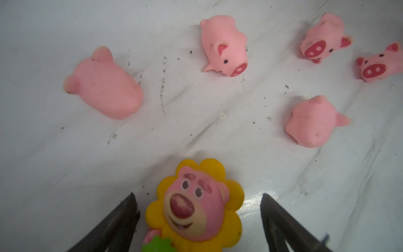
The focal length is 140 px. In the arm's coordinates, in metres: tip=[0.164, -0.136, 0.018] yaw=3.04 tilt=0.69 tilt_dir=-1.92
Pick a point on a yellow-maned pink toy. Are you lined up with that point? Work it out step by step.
Yellow-maned pink toy: at (196, 209)
Spot straight below the gripper: (198, 204)
Gap right in the picture ≈ -0.004 m
Gap up in the picture ≈ 0.003 m
Picture right, in the arm's axes = (cos(yaw), sin(yaw)) = (cos(3.04), sin(3.04)) = (-0.995, 0.101)
Picture up, in the arm's axes = (-sin(yaw), cos(yaw)) = (-0.101, -0.995)
Move = gap right × picture right + gap up × picture up = -0.004 × (-0.995, 0.101) + 0.003 × (-0.101, -0.995) = (0.004, -0.003) m
Target = tip + move = (0.164, -0.136) + (0.004, -0.003) = (0.168, -0.139) m
Distance to move = √(0.004² + (-0.003)²) = 0.005 m
Lined up (within 0.02 m)? 0.005 < 0.02, so yes
